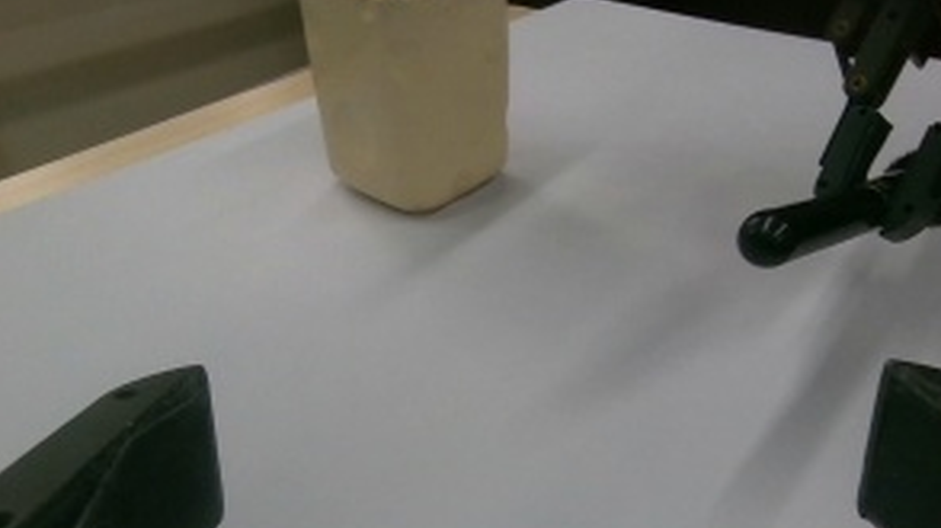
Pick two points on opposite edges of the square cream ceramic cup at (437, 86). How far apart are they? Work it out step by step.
Real size ≈ 9.6 cm
Endpoints: (315, 86), (507, 86)
Apparent size = 507 - 315 = 192 px
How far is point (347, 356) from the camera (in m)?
0.284
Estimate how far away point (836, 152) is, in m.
0.247
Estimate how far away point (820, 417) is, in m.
0.251
